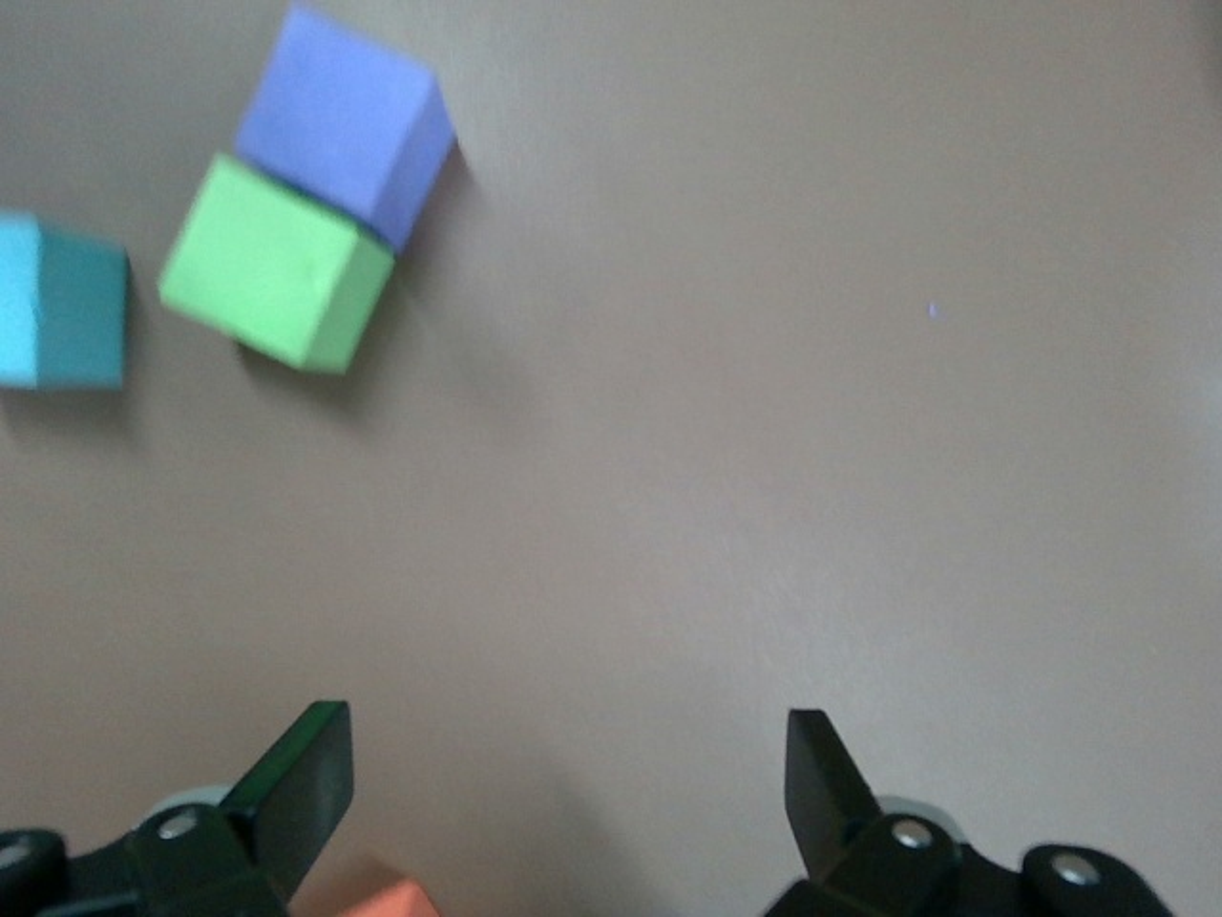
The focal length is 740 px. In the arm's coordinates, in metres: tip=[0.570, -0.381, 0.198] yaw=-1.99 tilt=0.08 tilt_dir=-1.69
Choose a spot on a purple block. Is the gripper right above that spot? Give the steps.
Purple block: at (346, 123)
Spot straight below the gripper: (565, 567)
Offset right in the picture ≈ -0.082 m
Offset up in the picture ≈ 0.190 m
Picture right, in the arm's axes = (cos(yaw), sin(yaw)) = (cos(-1.99), sin(-1.99)) = (-0.407, -0.913)
Picture up, in the arm's axes = (-sin(yaw), cos(yaw)) = (0.913, -0.407)
Move = offset right × picture right + offset up × picture up = -0.082 × (-0.407, -0.913) + 0.190 × (0.913, -0.407) = (0.207, -0.002) m
Goal = tip + move = (0.570, -0.381) + (0.207, -0.002) = (0.777, -0.383) m
Length of the move = √(0.207² + (-0.002)²) = 0.207 m
Lined up (within 0.02 m)? 0.207 ≥ 0.02, so no
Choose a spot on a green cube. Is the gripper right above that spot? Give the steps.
Green cube: at (273, 268)
Spot straight below the gripper: (565, 567)
Offset right in the picture ≈ -0.112 m
Offset up in the picture ≈ 0.134 m
Picture right, in the arm's axes = (cos(yaw), sin(yaw)) = (cos(-1.99), sin(-1.99)) = (-0.407, -0.913)
Picture up, in the arm's axes = (-sin(yaw), cos(yaw)) = (0.913, -0.407)
Move = offset right × picture right + offset up × picture up = -0.112 × (-0.407, -0.913) + 0.134 × (0.913, -0.407) = (0.168, 0.048) m
Goal = tip + move = (0.570, -0.381) + (0.168, 0.048) = (0.738, -0.333) m
Length of the move = √(0.168² + 0.048²) = 0.175 m
Lined up (within 0.02 m)? 0.175 ≥ 0.02, so no
